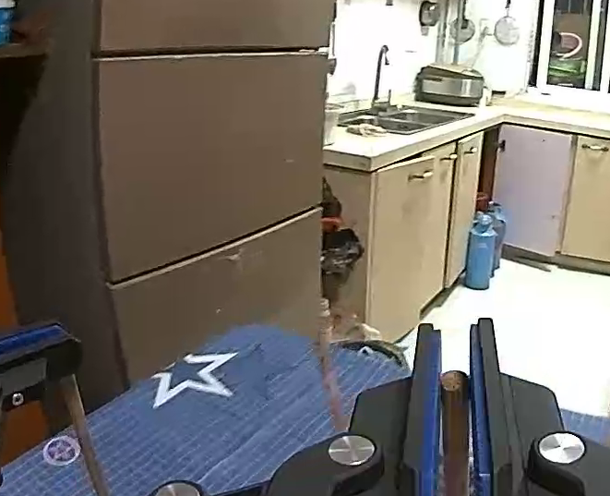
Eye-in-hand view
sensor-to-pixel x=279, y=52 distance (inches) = 41
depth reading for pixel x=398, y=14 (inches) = 105
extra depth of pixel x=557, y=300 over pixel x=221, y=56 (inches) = 61
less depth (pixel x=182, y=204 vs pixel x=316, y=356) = pixel x=316, y=356
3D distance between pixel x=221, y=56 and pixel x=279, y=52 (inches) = 6
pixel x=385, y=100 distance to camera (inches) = 104
